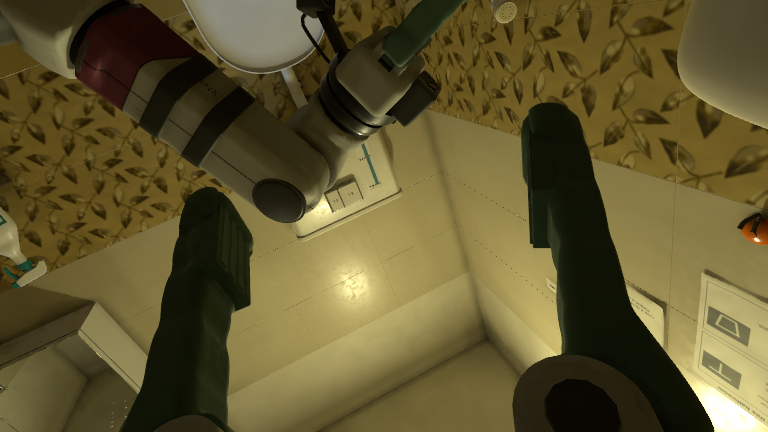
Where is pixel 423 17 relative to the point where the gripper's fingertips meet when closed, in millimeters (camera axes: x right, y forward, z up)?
(28, 98, 110)

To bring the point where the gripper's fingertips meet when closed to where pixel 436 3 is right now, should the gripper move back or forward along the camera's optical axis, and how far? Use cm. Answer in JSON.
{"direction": "forward", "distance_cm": 9.1}

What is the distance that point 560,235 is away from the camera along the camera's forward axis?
0.275ft

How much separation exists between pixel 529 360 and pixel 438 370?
536 mm

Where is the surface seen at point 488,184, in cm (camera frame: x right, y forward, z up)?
(34.2, 123.8, 10.3)

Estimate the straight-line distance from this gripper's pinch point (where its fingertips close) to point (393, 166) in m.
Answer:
1.386

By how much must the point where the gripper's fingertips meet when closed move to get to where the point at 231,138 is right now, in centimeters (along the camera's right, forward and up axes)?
(-10.4, 13.2, 4.2)

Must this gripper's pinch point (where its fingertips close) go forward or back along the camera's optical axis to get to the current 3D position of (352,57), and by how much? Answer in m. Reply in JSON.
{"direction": "forward", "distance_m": 0.125}

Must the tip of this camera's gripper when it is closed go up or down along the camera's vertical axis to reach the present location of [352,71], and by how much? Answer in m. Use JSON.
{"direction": "up", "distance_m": 0.089}

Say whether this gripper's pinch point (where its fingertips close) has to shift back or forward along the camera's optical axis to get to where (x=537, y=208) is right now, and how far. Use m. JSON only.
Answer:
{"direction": "back", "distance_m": 0.039}

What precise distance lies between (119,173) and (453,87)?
3.588 ft

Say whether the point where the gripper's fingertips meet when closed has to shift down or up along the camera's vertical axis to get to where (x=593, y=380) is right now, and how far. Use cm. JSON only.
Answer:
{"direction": "down", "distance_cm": 3.6}

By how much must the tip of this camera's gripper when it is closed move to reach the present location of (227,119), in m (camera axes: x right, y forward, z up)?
(-0.105, 0.128, 0.055)

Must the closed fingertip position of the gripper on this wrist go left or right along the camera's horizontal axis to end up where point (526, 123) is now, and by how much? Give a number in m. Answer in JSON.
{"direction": "right", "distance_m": 0.047}

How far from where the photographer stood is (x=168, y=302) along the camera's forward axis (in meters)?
0.097

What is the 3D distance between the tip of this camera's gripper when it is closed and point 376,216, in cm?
143.3

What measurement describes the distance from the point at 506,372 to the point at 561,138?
199.7 cm

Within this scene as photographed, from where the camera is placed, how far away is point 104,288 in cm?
132.8

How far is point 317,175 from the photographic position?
303 millimetres

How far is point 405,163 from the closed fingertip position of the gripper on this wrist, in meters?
1.402
